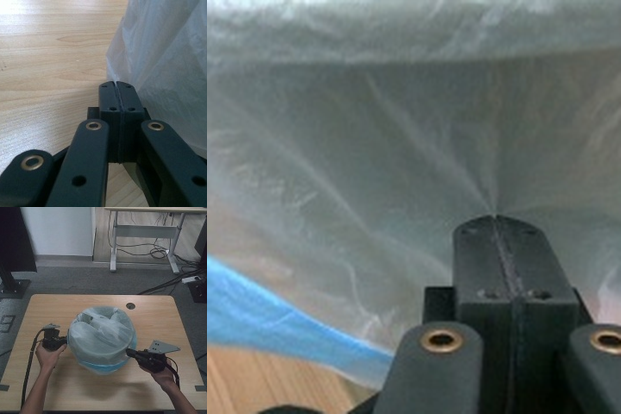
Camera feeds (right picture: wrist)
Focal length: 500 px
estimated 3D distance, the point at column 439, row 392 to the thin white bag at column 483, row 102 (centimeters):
5.6
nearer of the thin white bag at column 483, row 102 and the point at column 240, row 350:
thin white bag at column 483, row 102
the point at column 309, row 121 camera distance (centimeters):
10.1
